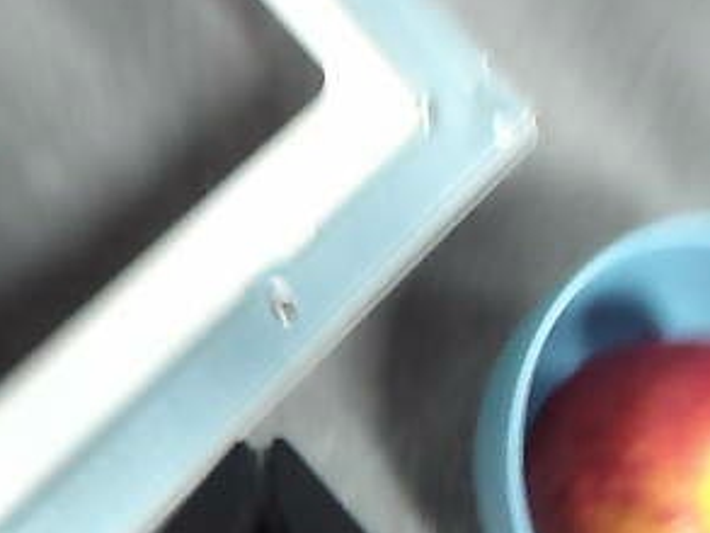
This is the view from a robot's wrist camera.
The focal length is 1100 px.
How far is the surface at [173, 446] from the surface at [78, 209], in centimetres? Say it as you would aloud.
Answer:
eight centimetres
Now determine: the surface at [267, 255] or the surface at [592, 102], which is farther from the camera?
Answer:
the surface at [592, 102]
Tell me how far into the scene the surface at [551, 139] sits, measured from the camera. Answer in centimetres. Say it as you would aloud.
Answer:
thirty-four centimetres
